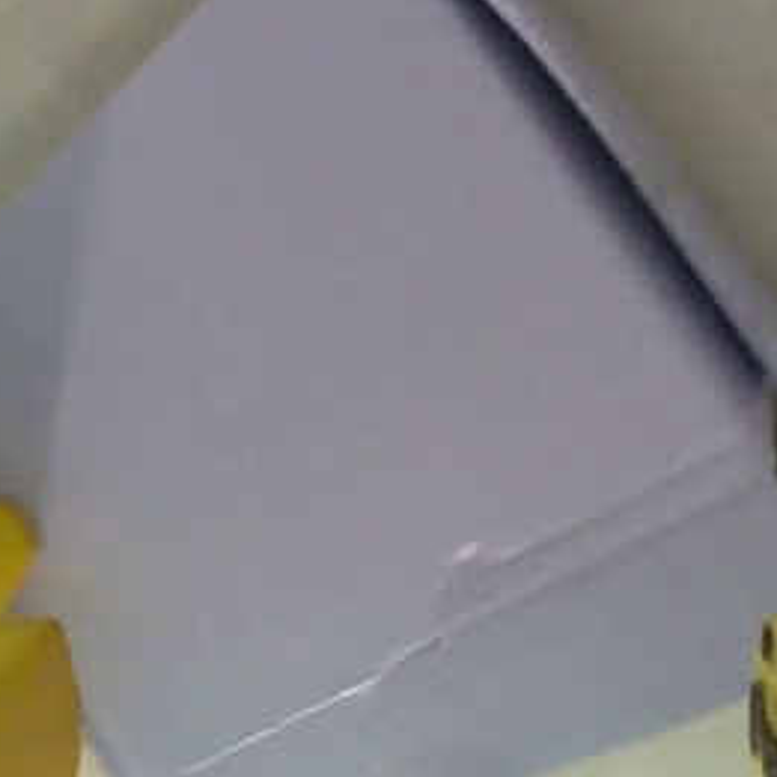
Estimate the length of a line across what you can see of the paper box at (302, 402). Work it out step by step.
Physical size ≈ 17.0 cm
Endpoints: (67, 147), (620, 747)
Size in pixels = √((620 − 67)² + (747 − 147)²) = 816 px
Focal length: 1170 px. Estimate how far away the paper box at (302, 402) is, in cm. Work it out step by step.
Distance from the camera = focal length × physical size ÷ size in pixels = 1170 × 17.0 ÷ 816 = 24.4 cm
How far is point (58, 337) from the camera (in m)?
0.272
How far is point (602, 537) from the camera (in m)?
0.219
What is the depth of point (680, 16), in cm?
22.3
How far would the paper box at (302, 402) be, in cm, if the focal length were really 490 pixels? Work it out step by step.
Distance from the camera = focal length × physical size ÷ size in pixels = 490 × 17.0 ÷ 816 = 10.2 cm
